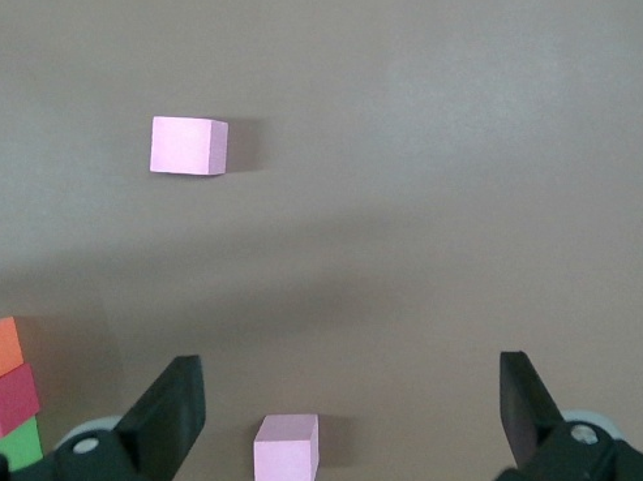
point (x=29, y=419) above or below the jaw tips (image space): Below.
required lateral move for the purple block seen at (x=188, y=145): Left.
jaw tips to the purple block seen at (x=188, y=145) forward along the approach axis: 37.7cm.
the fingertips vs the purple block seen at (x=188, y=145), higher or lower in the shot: Lower.
